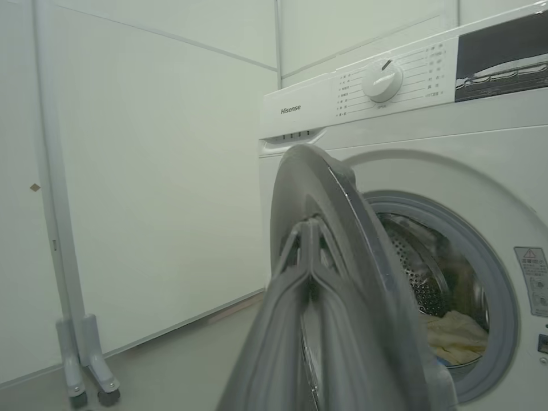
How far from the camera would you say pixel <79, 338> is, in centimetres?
About 85.6 centimetres from the camera.

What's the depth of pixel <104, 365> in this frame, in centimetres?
Close to 84.3 centimetres.

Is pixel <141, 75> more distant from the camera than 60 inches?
No

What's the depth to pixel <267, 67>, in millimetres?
It's roughly 1211 millimetres from the lens.

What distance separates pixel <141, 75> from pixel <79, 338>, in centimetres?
Around 82.4 centimetres, point to point.

